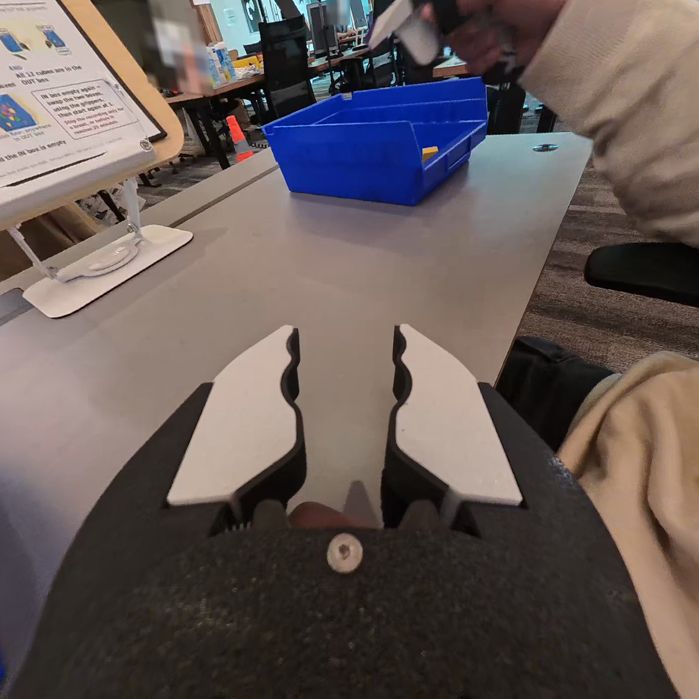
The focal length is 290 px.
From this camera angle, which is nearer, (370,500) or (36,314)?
(370,500)

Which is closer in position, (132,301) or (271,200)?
(132,301)

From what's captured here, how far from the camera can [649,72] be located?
0.819ft

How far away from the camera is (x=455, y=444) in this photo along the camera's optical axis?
72 mm

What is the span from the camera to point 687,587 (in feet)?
0.583

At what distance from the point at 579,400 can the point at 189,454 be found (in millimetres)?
392

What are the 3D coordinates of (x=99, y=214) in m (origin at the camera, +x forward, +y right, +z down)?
(1.949, -1.659, -0.896)

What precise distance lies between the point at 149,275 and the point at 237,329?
8.93 inches

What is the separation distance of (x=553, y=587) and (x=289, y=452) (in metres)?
0.055

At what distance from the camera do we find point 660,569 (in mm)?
184

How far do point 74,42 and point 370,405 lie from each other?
0.540m

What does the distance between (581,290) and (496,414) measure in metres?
1.518

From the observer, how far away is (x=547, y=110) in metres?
1.988

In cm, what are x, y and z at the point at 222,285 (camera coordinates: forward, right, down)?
(36.3, -15.7, -7.9)

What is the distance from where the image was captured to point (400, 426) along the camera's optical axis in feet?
0.253

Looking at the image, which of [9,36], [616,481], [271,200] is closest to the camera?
[616,481]

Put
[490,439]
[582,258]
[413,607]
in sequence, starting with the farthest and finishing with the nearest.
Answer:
[582,258], [490,439], [413,607]

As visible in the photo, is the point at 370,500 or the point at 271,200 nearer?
the point at 370,500

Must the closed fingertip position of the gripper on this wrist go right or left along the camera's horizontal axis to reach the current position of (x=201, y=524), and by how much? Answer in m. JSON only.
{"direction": "left", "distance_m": 0.027}

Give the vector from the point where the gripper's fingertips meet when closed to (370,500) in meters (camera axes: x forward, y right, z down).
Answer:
(0.028, 0.013, 0.097)

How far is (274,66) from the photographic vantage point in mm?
2310

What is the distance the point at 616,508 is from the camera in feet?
0.687

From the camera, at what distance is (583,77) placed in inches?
10.83

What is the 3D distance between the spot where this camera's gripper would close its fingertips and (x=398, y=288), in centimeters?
17.1

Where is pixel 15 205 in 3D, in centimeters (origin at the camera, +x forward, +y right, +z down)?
(29.6, -33.7, -14.5)

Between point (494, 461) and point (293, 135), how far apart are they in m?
0.526

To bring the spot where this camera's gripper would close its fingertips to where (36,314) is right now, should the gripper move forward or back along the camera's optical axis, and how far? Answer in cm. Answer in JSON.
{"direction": "forward", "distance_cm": 25.7}
